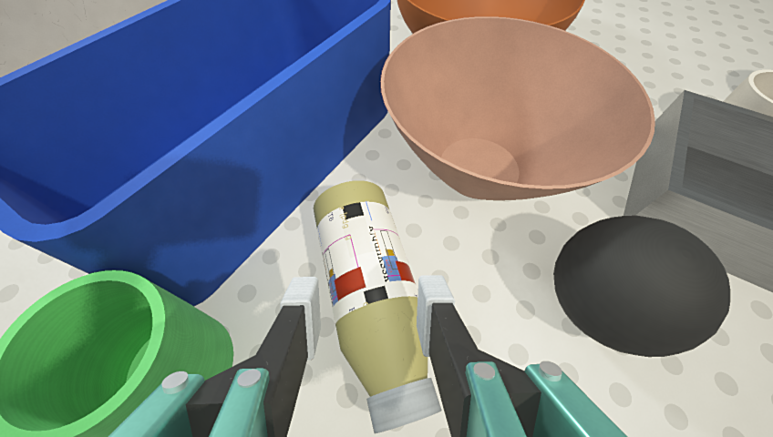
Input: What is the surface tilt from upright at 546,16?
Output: 38°
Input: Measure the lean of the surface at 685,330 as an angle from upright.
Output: 38°
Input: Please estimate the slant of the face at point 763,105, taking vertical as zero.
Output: 0°
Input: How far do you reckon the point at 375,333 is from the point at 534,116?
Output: 18.8 centimetres
